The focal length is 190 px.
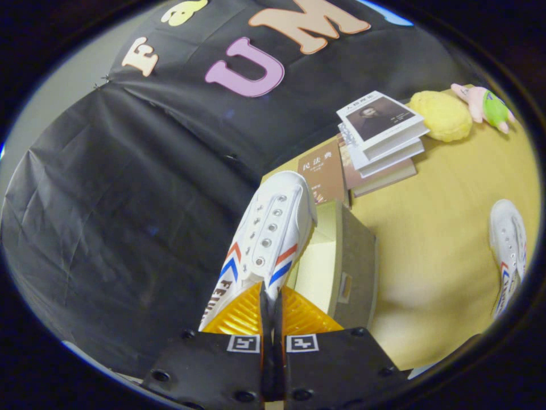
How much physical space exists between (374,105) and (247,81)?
538 millimetres

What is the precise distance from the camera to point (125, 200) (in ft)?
1.934

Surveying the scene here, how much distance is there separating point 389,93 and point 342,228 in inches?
28.10

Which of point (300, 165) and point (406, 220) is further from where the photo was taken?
point (300, 165)

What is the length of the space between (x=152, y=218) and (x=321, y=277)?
0.669 metres

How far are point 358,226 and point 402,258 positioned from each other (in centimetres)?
12.9

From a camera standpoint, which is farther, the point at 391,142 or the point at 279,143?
the point at 279,143

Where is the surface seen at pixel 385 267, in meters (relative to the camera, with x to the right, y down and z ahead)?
(0.205, 0.129, 0.278)

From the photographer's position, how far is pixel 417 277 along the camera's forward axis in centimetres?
21.9

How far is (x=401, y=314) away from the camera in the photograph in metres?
0.199

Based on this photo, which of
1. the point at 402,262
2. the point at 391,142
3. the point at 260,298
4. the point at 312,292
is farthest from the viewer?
the point at 312,292

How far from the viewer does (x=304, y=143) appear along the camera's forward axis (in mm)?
868

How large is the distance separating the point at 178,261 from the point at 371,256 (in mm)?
696

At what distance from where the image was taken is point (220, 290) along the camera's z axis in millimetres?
135

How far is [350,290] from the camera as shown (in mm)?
191

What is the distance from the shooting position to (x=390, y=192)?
35.5cm

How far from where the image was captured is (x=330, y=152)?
54.1 centimetres

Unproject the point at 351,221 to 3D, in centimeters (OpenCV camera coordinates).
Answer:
(10.6, 2.4, 23.8)

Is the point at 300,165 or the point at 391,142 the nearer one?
the point at 391,142

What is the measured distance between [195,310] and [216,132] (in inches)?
37.92

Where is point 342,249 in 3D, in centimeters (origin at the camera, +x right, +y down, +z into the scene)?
(8.0, 5.8, 19.7)

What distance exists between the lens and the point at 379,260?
0.973 feet

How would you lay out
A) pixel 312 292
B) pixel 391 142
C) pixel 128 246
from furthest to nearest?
pixel 128 246, pixel 312 292, pixel 391 142
